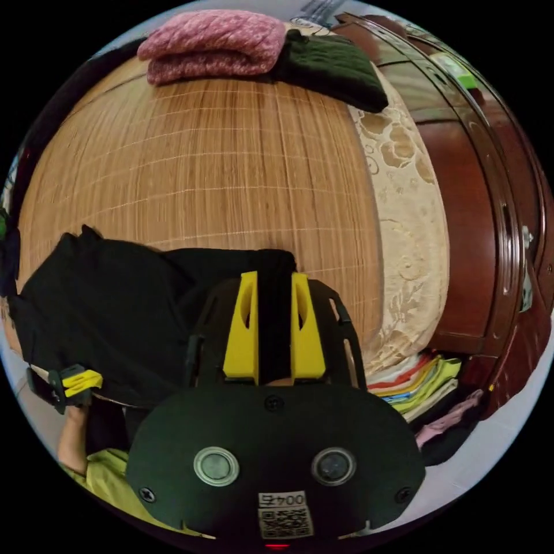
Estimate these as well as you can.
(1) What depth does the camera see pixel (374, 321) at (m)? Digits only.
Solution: 0.147
